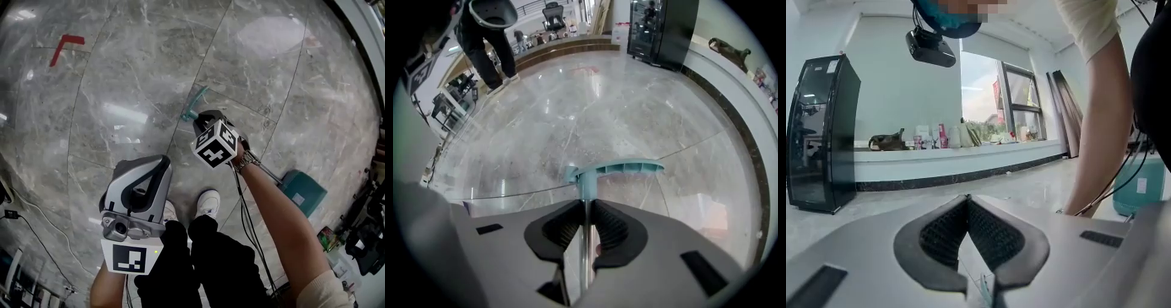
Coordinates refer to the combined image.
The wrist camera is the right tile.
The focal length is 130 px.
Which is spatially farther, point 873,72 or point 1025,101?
point 1025,101

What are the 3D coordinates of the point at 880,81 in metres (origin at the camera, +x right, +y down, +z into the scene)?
(-1.269, -0.913, 1.213)

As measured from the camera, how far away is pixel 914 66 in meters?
1.41

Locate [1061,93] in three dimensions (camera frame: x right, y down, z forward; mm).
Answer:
(1854, -1267, 2345)

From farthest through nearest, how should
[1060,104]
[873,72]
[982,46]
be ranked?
[1060,104]
[982,46]
[873,72]

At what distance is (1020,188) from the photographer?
1195 millimetres

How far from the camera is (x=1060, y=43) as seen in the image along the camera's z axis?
2.51 m

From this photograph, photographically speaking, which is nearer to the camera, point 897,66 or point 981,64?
point 897,66

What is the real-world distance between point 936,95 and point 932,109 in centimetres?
22.9

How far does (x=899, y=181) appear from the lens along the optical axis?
1224 millimetres

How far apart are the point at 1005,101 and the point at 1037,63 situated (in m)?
1.55

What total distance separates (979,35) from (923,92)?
1.83m

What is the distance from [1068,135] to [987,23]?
287.1 cm

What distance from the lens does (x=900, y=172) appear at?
4.010ft

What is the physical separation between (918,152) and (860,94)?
3.578 ft

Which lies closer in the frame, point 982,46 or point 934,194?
point 934,194

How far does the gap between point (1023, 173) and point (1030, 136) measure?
0.75 metres

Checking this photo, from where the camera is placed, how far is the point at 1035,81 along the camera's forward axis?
8.787 feet

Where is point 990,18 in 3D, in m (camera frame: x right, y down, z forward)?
(0.311, -2.690, 1.702)

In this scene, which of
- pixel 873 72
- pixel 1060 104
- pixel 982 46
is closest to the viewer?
pixel 873 72

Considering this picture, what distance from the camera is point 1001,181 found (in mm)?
1492

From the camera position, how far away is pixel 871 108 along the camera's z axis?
1190 millimetres

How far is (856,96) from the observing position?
0.81m
